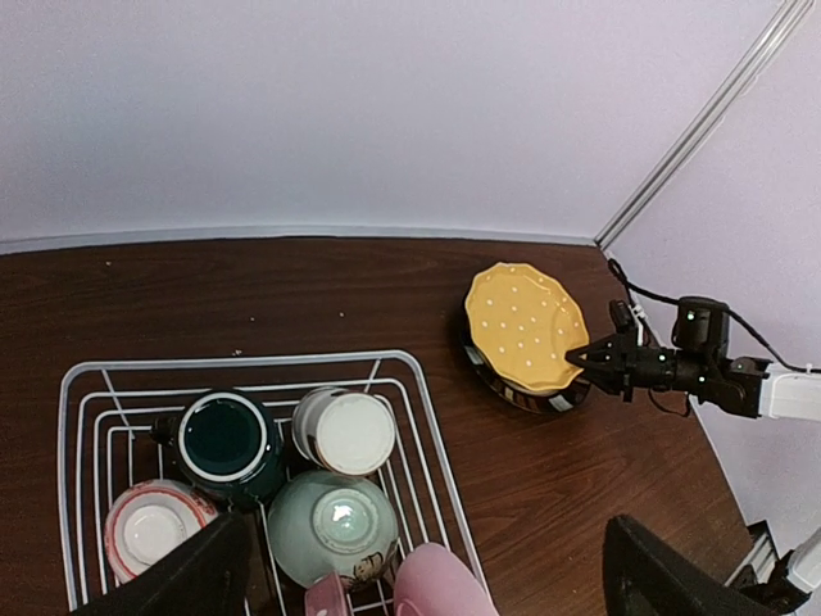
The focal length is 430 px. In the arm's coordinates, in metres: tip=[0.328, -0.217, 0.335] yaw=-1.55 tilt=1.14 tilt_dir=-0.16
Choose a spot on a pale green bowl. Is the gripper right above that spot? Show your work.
Pale green bowl: pixel (331, 522)
Where the gripper would land: (315, 582)
Gap right in the image: about 0.014 m
Gap up in the image: about 0.052 m
Image right, in the arm's axes = (cos(yaw), sin(yaw)) = (cos(-1.55), sin(-1.55)) = (0.021, -1.000)
Image up, in the arm's axes = (-sin(yaw), cos(yaw)) = (1.000, 0.021)
Move = gap right * image right + gap up * image up = 0.014 * (0.021, -1.000) + 0.052 * (1.000, 0.021) = (0.052, -0.013) m
Goal = tip + move = (0.328, -0.217) + (0.052, -0.013) = (0.380, -0.230) m
Distance to move = sqrt(0.052^2 + (-0.013)^2) = 0.054 m
Lined up (within 0.02 m)? 0.054 >= 0.02, so no
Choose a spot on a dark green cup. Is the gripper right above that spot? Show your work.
Dark green cup: pixel (226, 443)
Where the gripper would land: (315, 582)
Gap right in the image: about -0.074 m
Gap up in the image: about 0.092 m
Image right, in the arm's axes = (cos(yaw), sin(yaw)) = (cos(-1.55), sin(-1.55)) = (0.021, -1.000)
Image up, in the arm's axes = (-sin(yaw), cos(yaw)) = (1.000, 0.021)
Move = gap right * image right + gap up * image up = -0.074 * (0.021, -1.000) + 0.092 * (1.000, 0.021) = (0.090, 0.076) m
Goal = tip + move = (0.328, -0.217) + (0.090, 0.076) = (0.418, -0.141) m
Distance to move = sqrt(0.090^2 + 0.076^2) = 0.118 m
Lined up (within 0.02 m)? 0.118 >= 0.02, so no
